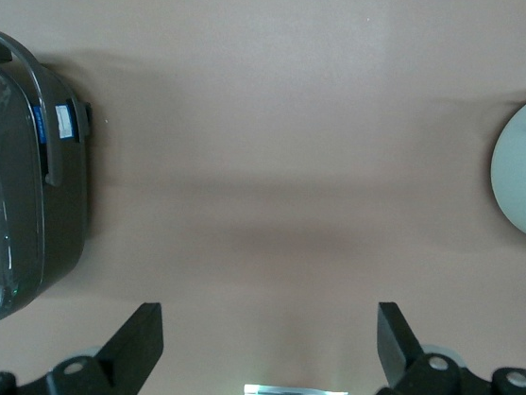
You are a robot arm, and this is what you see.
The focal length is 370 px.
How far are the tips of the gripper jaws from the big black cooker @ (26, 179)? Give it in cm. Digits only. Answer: 40.9
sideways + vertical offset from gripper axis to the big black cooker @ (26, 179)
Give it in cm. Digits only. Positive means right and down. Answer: (-30.7, -3.1)
